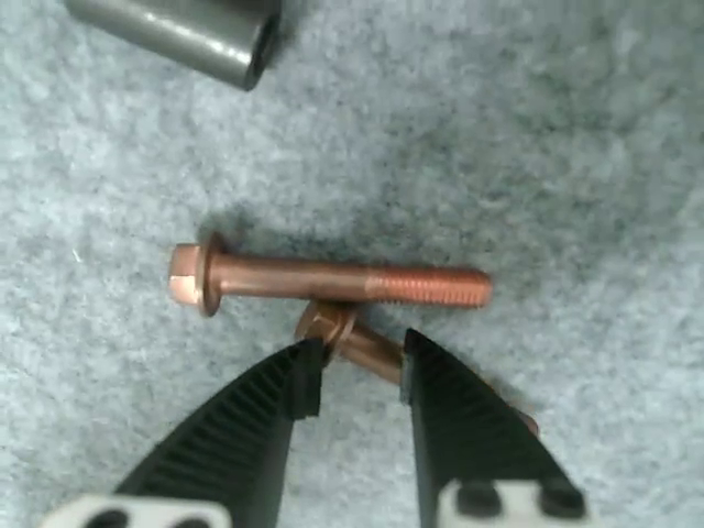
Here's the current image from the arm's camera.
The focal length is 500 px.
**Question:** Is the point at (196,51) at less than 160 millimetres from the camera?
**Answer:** yes

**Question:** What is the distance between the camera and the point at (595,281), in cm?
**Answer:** around 12.2 centimetres

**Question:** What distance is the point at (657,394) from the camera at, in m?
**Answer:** around 0.138 metres

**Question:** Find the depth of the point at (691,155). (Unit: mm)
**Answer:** around 105 millimetres

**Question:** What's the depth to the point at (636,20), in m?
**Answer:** around 0.093 metres

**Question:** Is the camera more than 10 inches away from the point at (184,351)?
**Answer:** no

